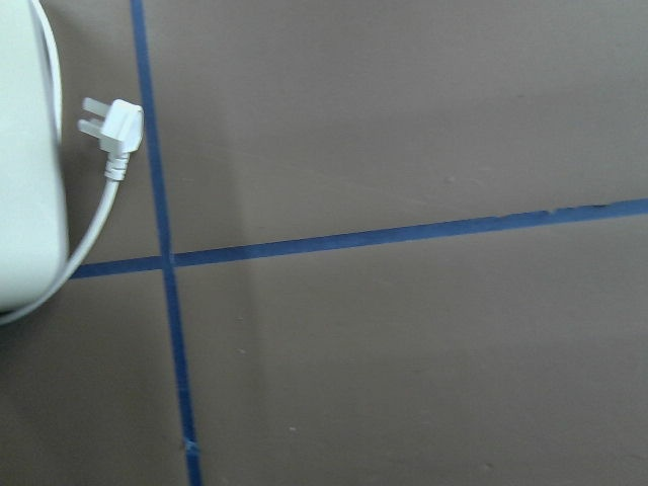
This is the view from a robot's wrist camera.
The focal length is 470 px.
<question>Find the depth of point column 77, row 378. In inches, please.</question>
<answer>Along the camera's viewing axis, point column 77, row 378 is 14 inches out.</answer>
<question>Tell me how far into the scene point column 112, row 333 sits, measured from the camera. In inches, please.</question>
<answer>Looking through the camera, point column 112, row 333 is about 14 inches away.</answer>
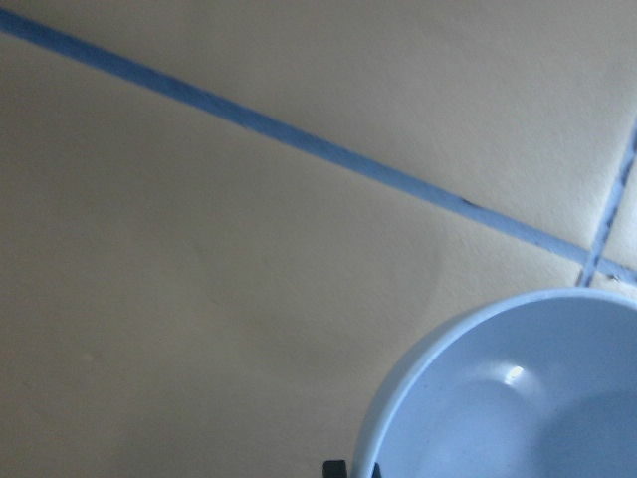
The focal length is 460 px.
<question>Find the depth of point column 271, row 440. In inches, please.</question>
<answer>Along the camera's viewing axis, point column 271, row 440 is 9 inches out.</answer>
<question>Tell me how far into the scene point column 604, row 70 sits, measured from the camera. In inches, please.</question>
<answer>Looking through the camera, point column 604, row 70 is about 11 inches away.</answer>
